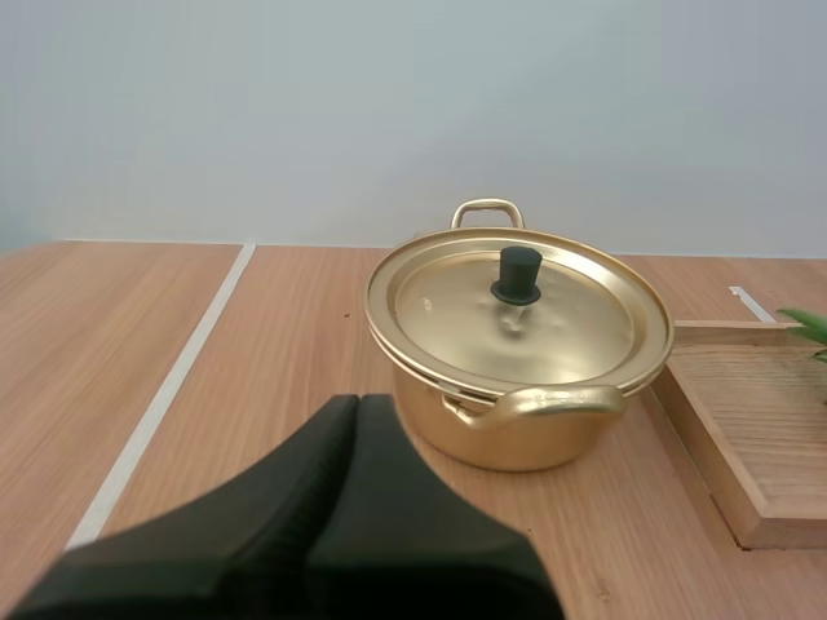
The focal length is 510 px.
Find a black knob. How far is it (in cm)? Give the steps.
Position in the image: (514, 287)
Endpoints: (515, 305), (517, 247)
Apparent size = sqrt((517 - 515)**2 + (305 - 247)**2) = 58 px
Physical size ~ 3.2 cm
Depth = focal length * physical size / apparent size = 510 * 3.2 / 58 = 28.1 cm
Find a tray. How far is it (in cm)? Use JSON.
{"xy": [739, 388], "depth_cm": 32.7}
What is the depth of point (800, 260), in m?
0.503
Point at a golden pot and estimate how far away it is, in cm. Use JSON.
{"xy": [521, 335], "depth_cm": 25.8}
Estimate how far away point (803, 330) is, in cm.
33.3
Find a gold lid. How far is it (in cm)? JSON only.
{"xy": [596, 328], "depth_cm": 26.8}
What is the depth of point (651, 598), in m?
0.222
